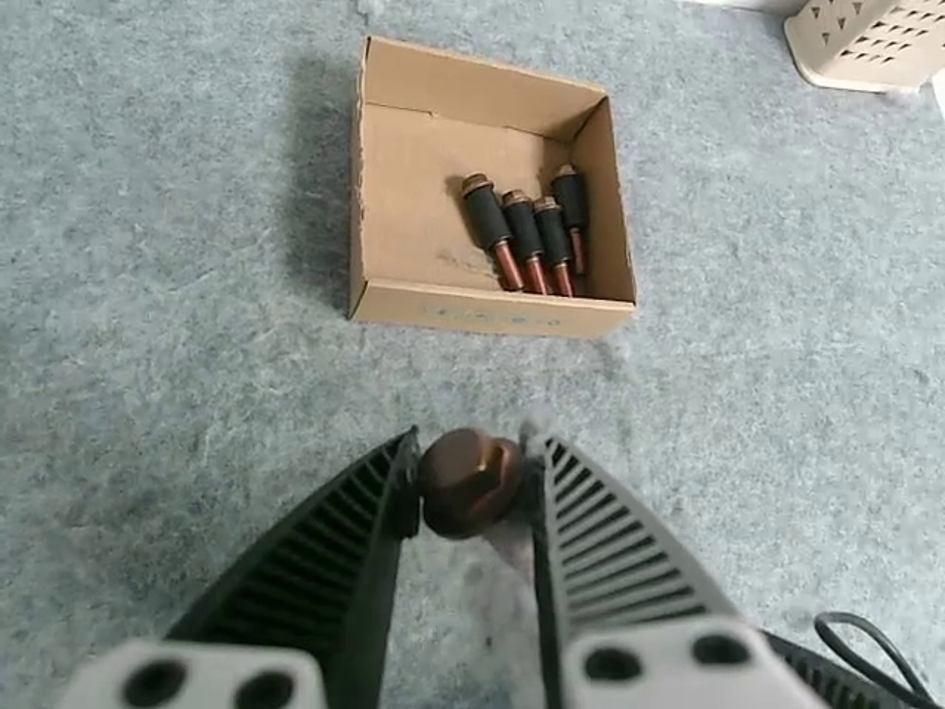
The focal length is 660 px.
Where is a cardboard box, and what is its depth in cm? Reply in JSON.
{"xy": [488, 315], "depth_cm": 36.5}
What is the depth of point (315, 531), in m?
0.103
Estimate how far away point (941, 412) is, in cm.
49.3
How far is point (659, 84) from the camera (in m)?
0.511
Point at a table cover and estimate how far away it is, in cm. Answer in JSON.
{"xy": [161, 368], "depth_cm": 32.7}
